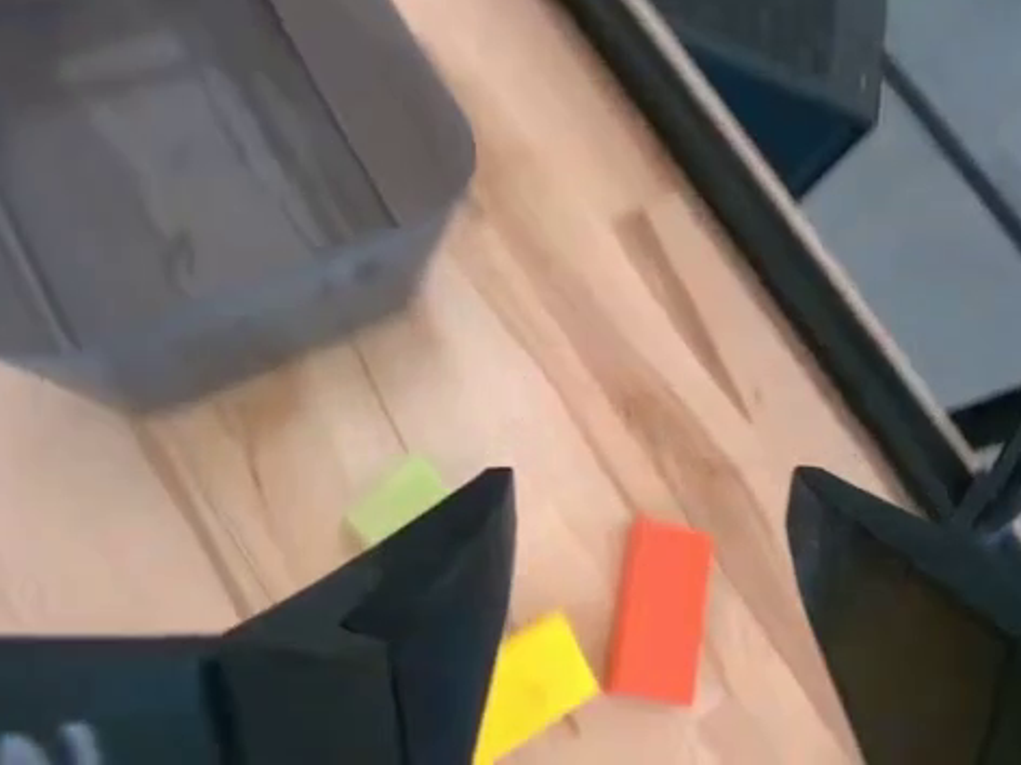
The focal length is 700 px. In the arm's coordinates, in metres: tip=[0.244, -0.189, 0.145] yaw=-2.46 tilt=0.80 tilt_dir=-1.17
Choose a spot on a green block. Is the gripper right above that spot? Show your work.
Green block: pixel (396, 502)
Going straight down, the gripper lands at: (500, 592)
Offset right in the picture ≈ -0.038 m
Offset up in the picture ≈ 0.028 m
Picture right, in the arm's axes = (cos(yaw), sin(yaw)) = (cos(-2.46), sin(-2.46)) = (-0.777, -0.630)
Picture up, in the arm's axes = (-sin(yaw), cos(yaw)) = (0.630, -0.777)
Move = offset right * picture right + offset up * picture up = -0.038 * (-0.777, -0.630) + 0.028 * (0.630, -0.777) = (0.047, 0.002) m
Target = tip + move = (0.244, -0.189) + (0.047, 0.002) = (0.291, -0.187) m
Length of the move = sqrt(0.047^2 + 0.002^2) = 0.047 m
Lined up (within 0.02 m)? 0.047 >= 0.02, so no
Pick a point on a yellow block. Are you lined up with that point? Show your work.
Yellow block: pixel (537, 679)
Going straight down, the gripper lands at: (500, 592)
Offset right in the picture ≈ 0.012 m
Offset up in the picture ≈ -0.028 m
Picture right, in the arm's axes = (cos(yaw), sin(yaw)) = (cos(-2.46), sin(-2.46)) = (-0.777, -0.630)
Picture up, in the arm's axes = (-sin(yaw), cos(yaw)) = (0.630, -0.777)
Move = offset right * picture right + offset up * picture up = 0.012 * (-0.777, -0.630) + (-0.028) * (0.630, -0.777) = (-0.027, 0.014) m
Target = tip + move = (0.244, -0.189) + (-0.027, 0.014) = (0.217, -0.175) m
Length of the move = sqrt((-0.027)^2 + 0.014^2) = 0.030 m
Lined up (within 0.02 m)? 0.030 >= 0.02, so no
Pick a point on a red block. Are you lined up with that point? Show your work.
Red block: pixel (654, 608)
Going straight down, the gripper lands at: (500, 592)
Offset right in the picture ≈ 0.053 m
Offset up in the picture ≈ -0.004 m
Picture right, in the arm's axes = (cos(yaw), sin(yaw)) = (cos(-2.46), sin(-2.46)) = (-0.777, -0.630)
Picture up, in the arm's axes = (-sin(yaw), cos(yaw)) = (0.630, -0.777)
Move = offset right * picture right + offset up * picture up = 0.053 * (-0.777, -0.630) + (-0.004) * (0.630, -0.777) = (-0.044, -0.030) m
Target = tip + move = (0.244, -0.189) + (-0.044, -0.030) = (0.200, -0.219) m
Length of the move = sqrt((-0.044)^2 + (-0.030)^2) = 0.053 m
Lined up (within 0.02 m)? 0.053 >= 0.02, so no
